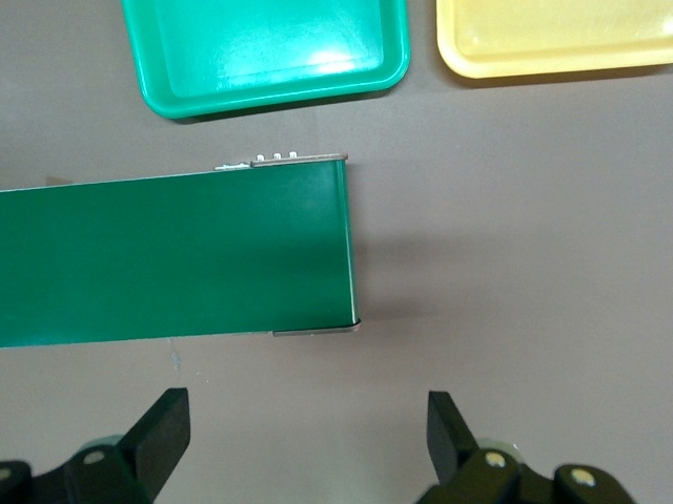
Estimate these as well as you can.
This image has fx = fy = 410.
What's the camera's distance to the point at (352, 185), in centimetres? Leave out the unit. 41.5
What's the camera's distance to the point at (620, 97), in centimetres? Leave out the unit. 38.6
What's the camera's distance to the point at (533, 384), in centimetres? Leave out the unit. 45.7
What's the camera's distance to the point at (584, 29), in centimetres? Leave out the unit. 37.4
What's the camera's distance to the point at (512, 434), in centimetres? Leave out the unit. 47.3
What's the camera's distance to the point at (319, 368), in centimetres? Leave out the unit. 46.2
